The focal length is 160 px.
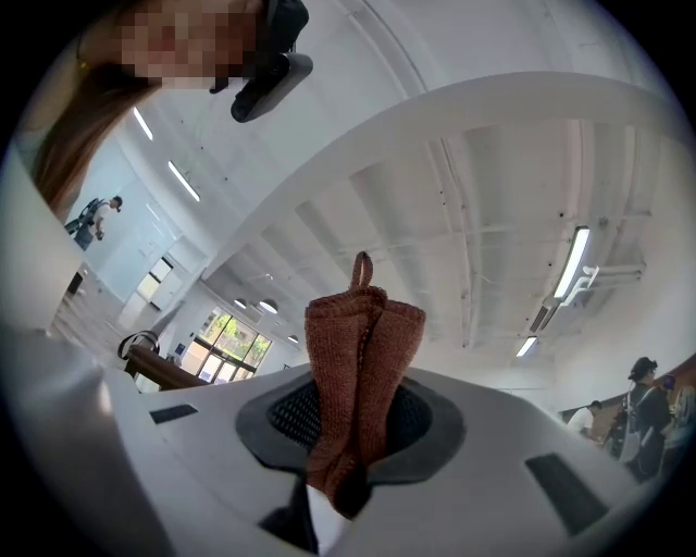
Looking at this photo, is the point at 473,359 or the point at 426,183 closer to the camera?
the point at 426,183

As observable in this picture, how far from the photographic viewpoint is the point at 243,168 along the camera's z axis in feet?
9.288

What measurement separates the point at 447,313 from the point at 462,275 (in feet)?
5.402

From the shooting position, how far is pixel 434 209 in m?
2.270

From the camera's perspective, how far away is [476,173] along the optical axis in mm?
1591

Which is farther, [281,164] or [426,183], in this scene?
[281,164]

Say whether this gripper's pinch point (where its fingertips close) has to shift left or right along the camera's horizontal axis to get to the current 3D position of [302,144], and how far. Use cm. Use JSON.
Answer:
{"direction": "left", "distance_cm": 80.3}

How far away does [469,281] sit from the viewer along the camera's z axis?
283.7cm

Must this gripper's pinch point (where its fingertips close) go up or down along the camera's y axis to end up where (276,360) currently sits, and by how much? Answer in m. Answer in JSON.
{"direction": "down", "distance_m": 4.431}

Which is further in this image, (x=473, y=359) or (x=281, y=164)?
(x=473, y=359)

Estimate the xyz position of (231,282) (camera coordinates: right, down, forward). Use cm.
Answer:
(-603.2, 2.6, 706.8)

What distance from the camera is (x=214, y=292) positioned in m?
6.504

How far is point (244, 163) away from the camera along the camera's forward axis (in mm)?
2740

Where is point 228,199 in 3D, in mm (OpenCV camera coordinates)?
(-3480, -2315, 3693)

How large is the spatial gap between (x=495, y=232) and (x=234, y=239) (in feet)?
13.124

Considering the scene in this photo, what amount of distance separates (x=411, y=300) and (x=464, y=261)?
2.005 meters

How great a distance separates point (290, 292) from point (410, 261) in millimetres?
5315

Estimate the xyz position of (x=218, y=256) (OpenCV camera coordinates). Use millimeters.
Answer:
(-2847, -542, 2884)

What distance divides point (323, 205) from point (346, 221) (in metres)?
0.559

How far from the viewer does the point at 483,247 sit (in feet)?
7.631

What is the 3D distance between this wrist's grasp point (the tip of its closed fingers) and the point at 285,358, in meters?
10.431

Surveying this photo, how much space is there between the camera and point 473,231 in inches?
84.46

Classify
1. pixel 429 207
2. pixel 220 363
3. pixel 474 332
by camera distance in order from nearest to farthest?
pixel 429 207 < pixel 474 332 < pixel 220 363

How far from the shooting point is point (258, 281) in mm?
6961

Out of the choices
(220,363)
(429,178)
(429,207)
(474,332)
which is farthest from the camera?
(220,363)

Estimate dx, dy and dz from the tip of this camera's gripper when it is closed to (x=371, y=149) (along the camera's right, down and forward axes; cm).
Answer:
(11.1, -78.9, 65.9)

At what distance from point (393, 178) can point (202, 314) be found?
30.119 ft
